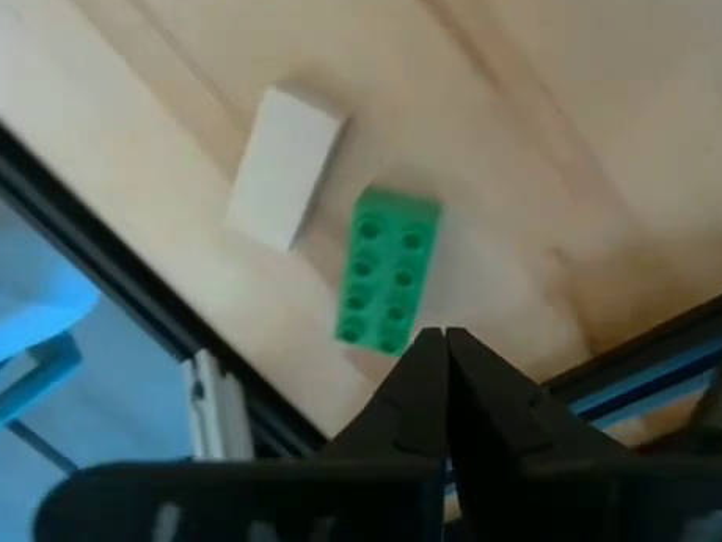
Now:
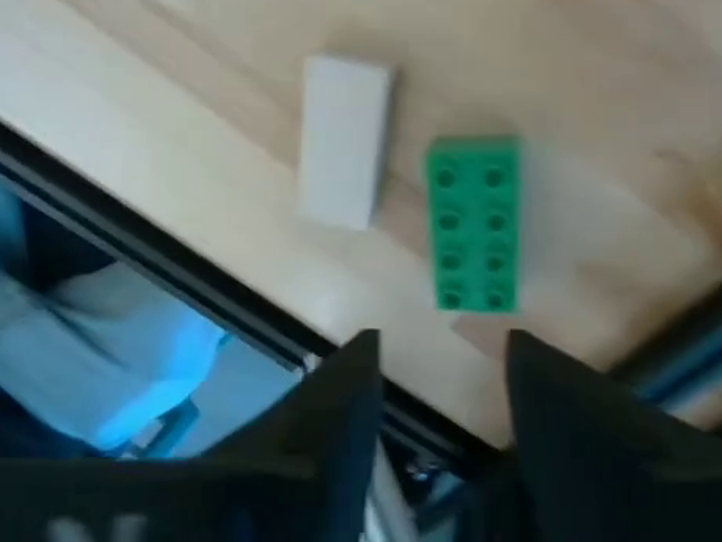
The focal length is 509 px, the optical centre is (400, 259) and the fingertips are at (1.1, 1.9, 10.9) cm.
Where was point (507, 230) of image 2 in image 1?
[412, 287]
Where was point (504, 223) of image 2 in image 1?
[411, 282]
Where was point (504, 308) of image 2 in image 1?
[395, 354]
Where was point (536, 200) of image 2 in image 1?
[443, 262]
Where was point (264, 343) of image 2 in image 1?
[155, 327]
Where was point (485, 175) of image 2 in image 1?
[405, 237]
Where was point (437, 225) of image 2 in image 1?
[351, 268]
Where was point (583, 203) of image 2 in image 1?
[483, 275]
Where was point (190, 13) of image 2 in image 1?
[169, 19]
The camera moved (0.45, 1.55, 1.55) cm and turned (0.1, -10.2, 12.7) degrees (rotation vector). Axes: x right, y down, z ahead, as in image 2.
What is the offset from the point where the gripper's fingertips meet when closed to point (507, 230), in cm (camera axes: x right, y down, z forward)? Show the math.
Match in image 1: (412, 287)
Lens distortion: small
Corrected for the turn = (412, 287) rotated by (-0.1, 10.2, -12.7) degrees = (509, 275)
Disparity in y = 275 - 230 = 45 px
Pixels from centre = 275 - 259 = 16 px
Depth = (focal length * move down - pixels from centre * move ahead) / disparity = (509 * 1.55 - 16 * 1.55) / 45 = (788.95 - 24.8) / 45 = 764.15 / 45 = 17.0 cm
Right of the camera = (x - centre x) * depth / focal length = (507 - 400) * 17.0 / 509 = 3.6 cm
Down from the camera = (y - centre y) * depth / focal length = (230 - 259) * 17.0 / 509 = -1.0 cm
From the fingertips = (right, down, depth) - fingertips = (3.6, -1.0, 17.0) - (1.1, 1.9, 10.9) = (2.5, -2.9, 6.1) cm
Between the fingers? no
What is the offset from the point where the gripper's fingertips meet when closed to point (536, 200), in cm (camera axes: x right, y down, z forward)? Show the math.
Match in image 1: (443, 262)
Lens distortion: small
Corrected for the turn = (443, 262) rotated by (-0.1, 10.2, -12.7) degrees = (536, 243)
Disparity in y = 243 - 200 = 43 px
Pixels from centre = 243 - 259 = -16 px
Depth = (focal length * move down - pixels from centre * move ahead) / disparity = (509 * 1.55 - (-16) * 1.55) / 43 = (788.95 - (-24.8)) / 43 = 813.75 / 43 = 18.9 cm
Right of the camera = (x - centre x) * depth / focal length = (536 - 400) * 18.9 / 509 = 5.0 cm
Down from the camera = (y - centre y) * depth / focal length = (200 - 259) * 18.9 / 509 = -2.2 cm
From the fingertips = (right, down, depth) - fingertips = (5.0, -2.2, 18.9) - (1.1, 1.9, 10.9) = (3.9, -4.1, 8.0) cm
Between the fingers? no
